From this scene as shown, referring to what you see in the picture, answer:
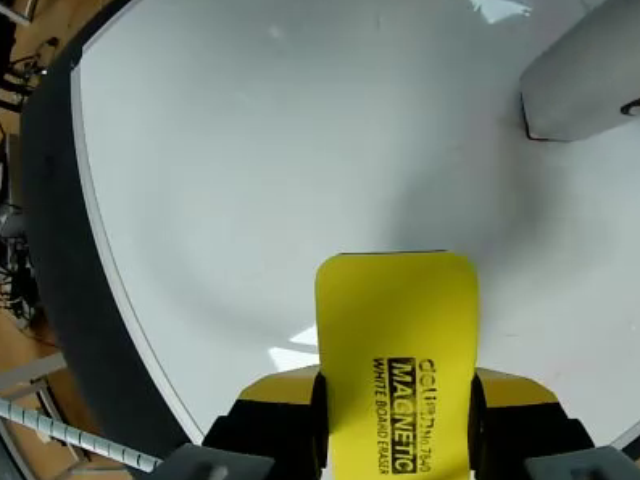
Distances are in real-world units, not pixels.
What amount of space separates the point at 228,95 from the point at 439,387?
0.728 ft

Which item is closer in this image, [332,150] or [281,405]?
[281,405]

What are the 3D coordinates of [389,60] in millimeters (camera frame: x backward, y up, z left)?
(-196, 117, -40)

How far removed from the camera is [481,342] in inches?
7.30

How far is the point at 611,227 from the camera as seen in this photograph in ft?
0.531

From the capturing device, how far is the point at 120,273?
0.813 feet

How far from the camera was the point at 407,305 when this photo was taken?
9.0 centimetres

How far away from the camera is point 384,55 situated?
0.196 meters

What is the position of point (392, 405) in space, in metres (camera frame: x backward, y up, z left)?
(-0.088, -0.048, -0.019)

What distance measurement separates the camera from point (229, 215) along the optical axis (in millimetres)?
221

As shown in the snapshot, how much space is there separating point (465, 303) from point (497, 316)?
0.121 meters

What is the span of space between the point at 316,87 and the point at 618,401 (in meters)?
0.320

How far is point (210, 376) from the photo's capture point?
22.9 centimetres

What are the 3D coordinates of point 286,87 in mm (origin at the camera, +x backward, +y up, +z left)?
(-212, 100, 26)

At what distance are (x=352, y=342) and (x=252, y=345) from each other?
0.145 metres

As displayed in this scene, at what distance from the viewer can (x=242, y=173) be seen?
0.718 ft

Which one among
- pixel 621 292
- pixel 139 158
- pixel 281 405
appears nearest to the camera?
pixel 281 405

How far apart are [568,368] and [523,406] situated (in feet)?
0.518

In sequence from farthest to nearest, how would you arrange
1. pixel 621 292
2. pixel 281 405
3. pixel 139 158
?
pixel 139 158, pixel 621 292, pixel 281 405

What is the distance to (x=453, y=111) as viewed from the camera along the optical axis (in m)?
0.187

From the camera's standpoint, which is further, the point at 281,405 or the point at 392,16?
the point at 392,16

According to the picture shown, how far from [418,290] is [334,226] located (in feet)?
0.390

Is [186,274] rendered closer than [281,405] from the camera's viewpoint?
No
